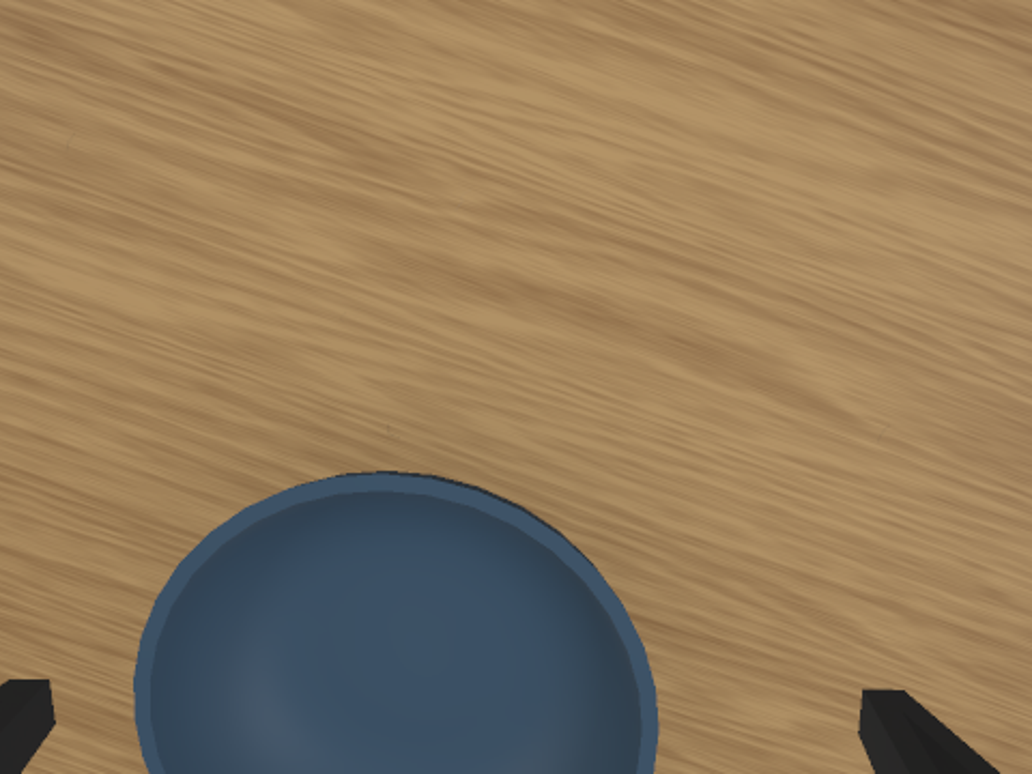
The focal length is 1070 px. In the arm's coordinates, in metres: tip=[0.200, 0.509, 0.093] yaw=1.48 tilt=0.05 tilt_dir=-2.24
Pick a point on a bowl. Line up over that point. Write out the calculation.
Bowl: at (392, 641)
Spot straight below the gripper: (519, 437)
Gap right in the picture ≈ -0.024 m
Gap up in the picture ≈ -0.042 m
Picture right, in the arm's axes = (cos(yaw), sin(yaw)) = (cos(1.48), sin(1.48)) = (0.091, 0.996)
Picture up, in the arm's axes = (-sin(yaw), cos(yaw)) = (-0.996, 0.091)
Move = gap right × picture right + gap up × picture up = -0.024 × (0.091, 0.996) + (-0.042) × (-0.996, 0.091) = (0.040, -0.028) m
Goal = tip + move = (0.200, 0.509) + (0.040, -0.028) = (0.240, 0.481) m
Length of the move = √(0.040² + (-0.028)²) = 0.049 m
Already lined up (within 0.02 m)? 0.049 ≥ 0.02, so no
